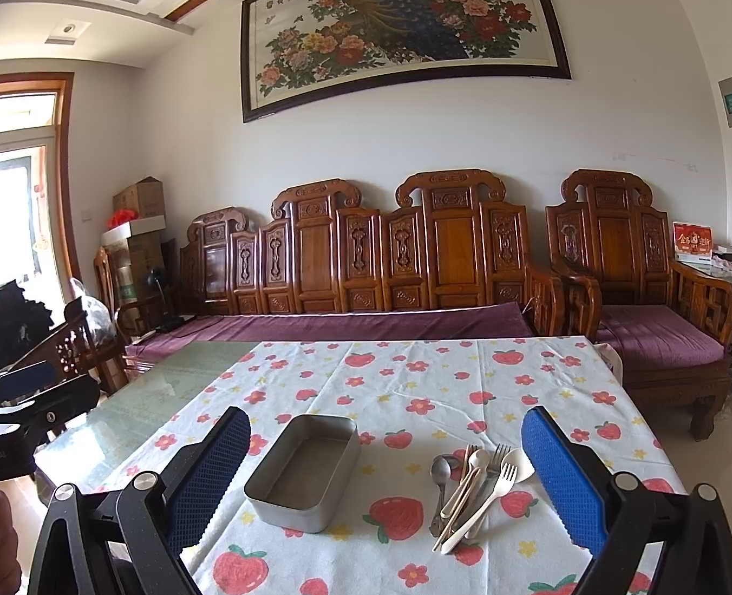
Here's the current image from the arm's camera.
### Tell me which of the pale fork at (489, 500) and the darker metal fork at (492, 465) is more distant from the lens.
The darker metal fork.

### What is the depth value of the strawberry cloth at (443, 386)?
679 mm.

### Looking at this photo, what's the depth of the point at (337, 394)?
711 mm.

### distance from the metal spoon at (440, 470) to the strawberry cloth at (443, 386)?
250 mm.

### What's the distance from my viewpoint to the metal tray at (302, 481)?
458 mm.

### I'd like to know the distance between the pale fork at (489, 500) and the darker metal fork at (492, 465).
90 mm.

### What's the z-distance of the metal spoon at (440, 470) from the camera?
446 mm.

